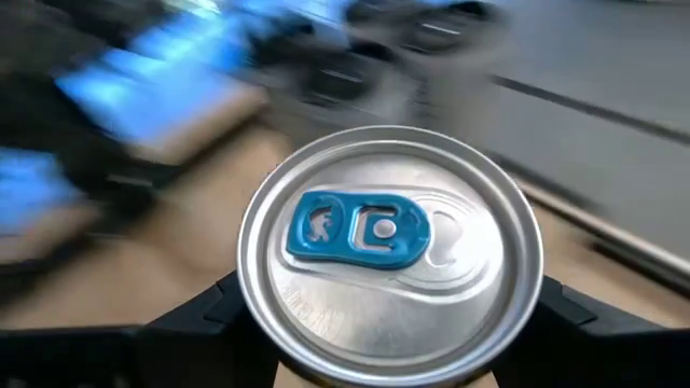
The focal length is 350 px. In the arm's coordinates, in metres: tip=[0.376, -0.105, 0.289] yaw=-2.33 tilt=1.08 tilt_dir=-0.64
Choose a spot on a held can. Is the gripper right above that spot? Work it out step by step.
Held can: pixel (387, 253)
Going straight down, the gripper lands at: (385, 253)
Error right in the picture ≈ 0.003 m
Error up in the picture ≈ -0.019 m
Picture right, in the arm's axes = (cos(yaw), sin(yaw)) = (cos(-2.33), sin(-2.33)) = (-0.688, -0.725)
Picture up, in the arm's axes = (-sin(yaw), cos(yaw)) = (0.725, -0.688)
Move = error right × picture right + error up × picture up = 0.003 × (-0.688, -0.725) + (-0.019) × (0.725, -0.688) = (-0.016, 0.011) m
Goal = tip + move = (0.376, -0.105) + (-0.016, 0.011) = (0.360, -0.094) m
Distance to move = √((-0.016)² + 0.011²) = 0.019 m
Lined up (within 0.02 m)? 0.019 < 0.02, so yes
